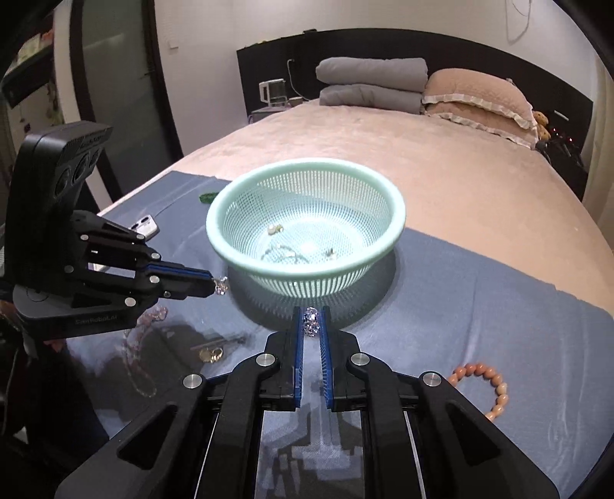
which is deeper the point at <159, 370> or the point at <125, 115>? The point at <125, 115>
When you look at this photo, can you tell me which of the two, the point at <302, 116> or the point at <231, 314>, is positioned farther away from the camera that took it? The point at <302, 116>
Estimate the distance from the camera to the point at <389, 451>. 3.9 cm
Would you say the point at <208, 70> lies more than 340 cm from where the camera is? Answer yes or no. No
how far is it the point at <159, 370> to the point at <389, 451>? 23.8 cm
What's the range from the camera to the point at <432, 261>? 26.1 cm
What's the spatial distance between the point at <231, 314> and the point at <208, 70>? 212.6 cm
